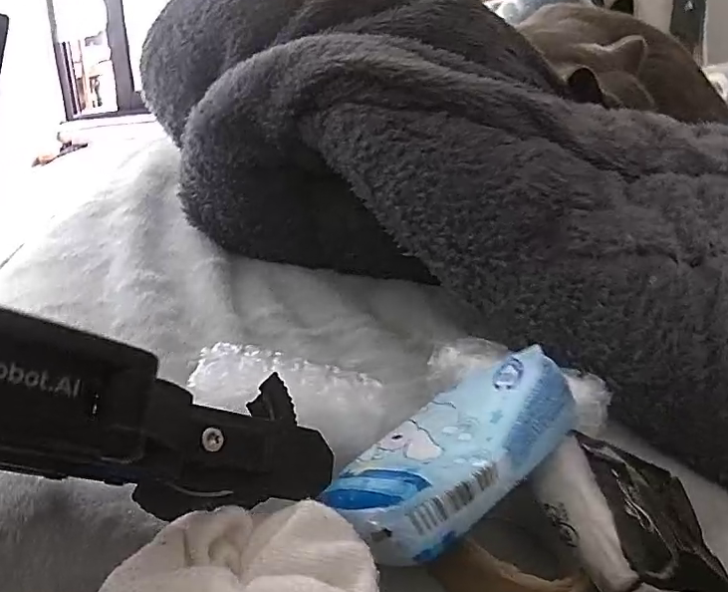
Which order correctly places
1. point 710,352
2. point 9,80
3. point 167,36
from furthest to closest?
1. point 9,80
2. point 167,36
3. point 710,352

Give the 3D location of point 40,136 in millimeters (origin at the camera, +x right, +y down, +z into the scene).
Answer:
(-1124, -649, 1975)

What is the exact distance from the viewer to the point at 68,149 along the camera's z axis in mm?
2033

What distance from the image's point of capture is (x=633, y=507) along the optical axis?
0.142 metres

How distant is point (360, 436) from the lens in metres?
0.186

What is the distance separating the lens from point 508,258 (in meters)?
0.239

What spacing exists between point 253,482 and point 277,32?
281mm

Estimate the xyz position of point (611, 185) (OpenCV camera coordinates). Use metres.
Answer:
(0.115, -0.056, 0.265)

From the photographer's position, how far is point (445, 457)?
0.155 metres

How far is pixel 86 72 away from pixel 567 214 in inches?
95.61

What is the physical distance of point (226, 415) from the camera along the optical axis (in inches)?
5.14

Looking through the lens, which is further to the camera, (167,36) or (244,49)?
(167,36)

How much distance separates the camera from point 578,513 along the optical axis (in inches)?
5.68

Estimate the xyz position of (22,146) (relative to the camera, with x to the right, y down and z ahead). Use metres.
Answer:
(-1.126, -0.584, 1.850)

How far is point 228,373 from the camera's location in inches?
7.55

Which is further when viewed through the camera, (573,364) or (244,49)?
(244,49)

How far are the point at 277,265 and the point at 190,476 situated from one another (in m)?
0.208

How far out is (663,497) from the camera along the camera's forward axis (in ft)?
0.531

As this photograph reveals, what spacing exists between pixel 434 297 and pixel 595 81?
228 mm

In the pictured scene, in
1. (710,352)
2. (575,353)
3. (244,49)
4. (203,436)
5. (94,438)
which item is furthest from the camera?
(244,49)

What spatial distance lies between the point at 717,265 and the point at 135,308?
0.822 feet

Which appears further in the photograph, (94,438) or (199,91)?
(199,91)

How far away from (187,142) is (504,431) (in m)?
0.228
